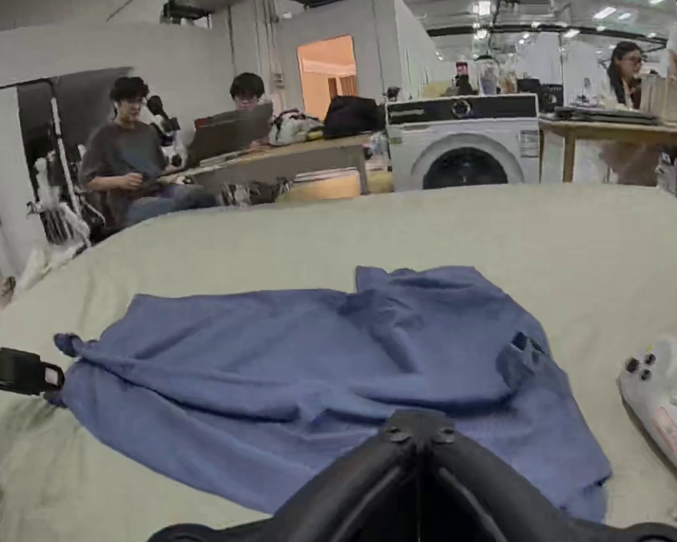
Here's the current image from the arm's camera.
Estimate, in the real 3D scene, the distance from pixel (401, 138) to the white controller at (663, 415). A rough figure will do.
125 centimeters

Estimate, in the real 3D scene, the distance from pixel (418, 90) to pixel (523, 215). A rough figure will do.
684 centimeters

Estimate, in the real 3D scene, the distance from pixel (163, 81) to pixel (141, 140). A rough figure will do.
401 centimeters

